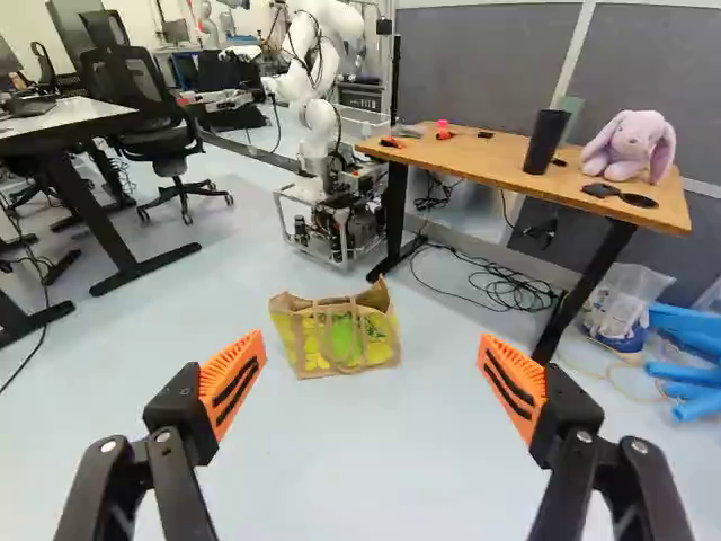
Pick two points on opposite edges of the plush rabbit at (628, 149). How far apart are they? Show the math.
Physical size ≈ 20.6 cm
Endpoints: (626, 180), (631, 110)
Apparent size = sqrt((631 - 626)^2 + (180 - 110)^2) = 70 px
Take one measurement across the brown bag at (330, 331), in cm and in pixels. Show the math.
Physical size ≈ 46.8 cm
Endpoints: (281, 338), (397, 322)
Apparent size = sqrt((397 - 281)^2 + (338 - 322)^2) = 117 px
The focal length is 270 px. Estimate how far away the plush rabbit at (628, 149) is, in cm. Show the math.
Depth = focal length * physical size / apparent size = 270 * 20.6 / 70 = 79.5 cm
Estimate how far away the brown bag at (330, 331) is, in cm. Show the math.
Depth = focal length * physical size / apparent size = 270 * 46.8 / 117 = 108.0 cm
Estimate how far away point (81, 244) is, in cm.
185.6
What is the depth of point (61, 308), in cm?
135.1
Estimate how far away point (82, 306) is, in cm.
140.6
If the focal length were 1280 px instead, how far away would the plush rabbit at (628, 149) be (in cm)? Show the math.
Depth = focal length * physical size / apparent size = 1280 * 20.6 / 70 = 376.7 cm
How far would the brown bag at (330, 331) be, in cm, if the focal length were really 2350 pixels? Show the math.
Depth = focal length * physical size / apparent size = 2350 * 46.8 / 117 = 940.0 cm
